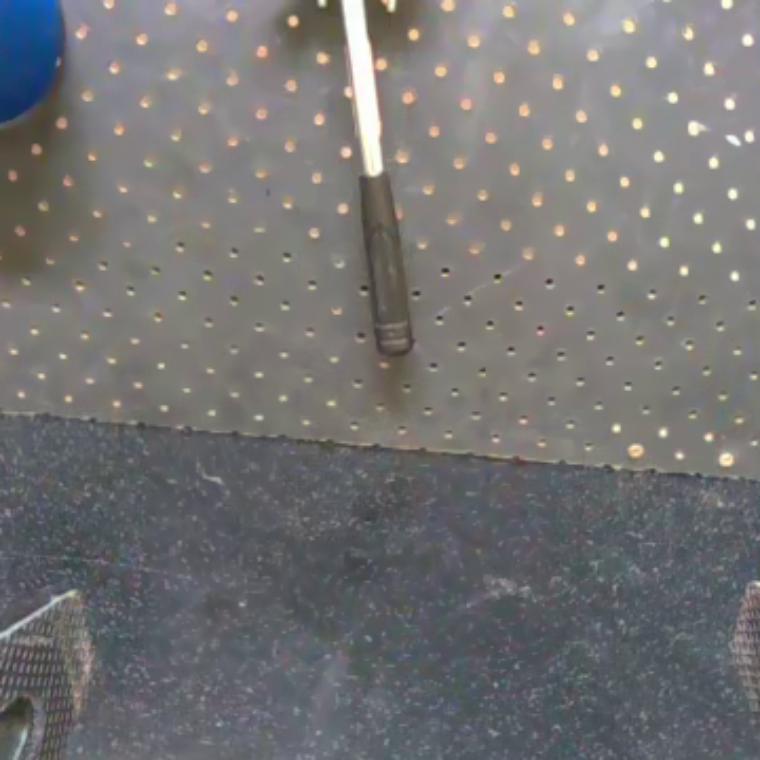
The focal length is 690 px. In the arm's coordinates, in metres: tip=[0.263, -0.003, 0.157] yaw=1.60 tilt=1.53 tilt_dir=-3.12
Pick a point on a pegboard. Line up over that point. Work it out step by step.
Pegboard: at (744, 193)
Spot straight below the gripper: below the image
Gap right in the image ~ 0.146 m
Gap up in the image ~ 0.247 m
Image right, in the arm's axes = (cos(yaw), sin(yaw)) = (cos(1.60), sin(1.60)) = (-0.029, 1.000)
Image up, in the arm's axes = (-sin(yaw), cos(yaw)) = (-1.000, -0.029)
Move = gap right * image right + gap up * image up = 0.146 * (-0.029, 1.000) + 0.247 * (-1.000, -0.029) = (-0.251, 0.139) m
New position = tip + move = (0.263, -0.003) + (-0.251, 0.139) = (0.012, 0.136) m
Length of the move = sqrt((-0.251)**2 + 0.139**2) = 0.287 m
Lined up already (within 0.02 m)? 0.287 >= 0.02, so no
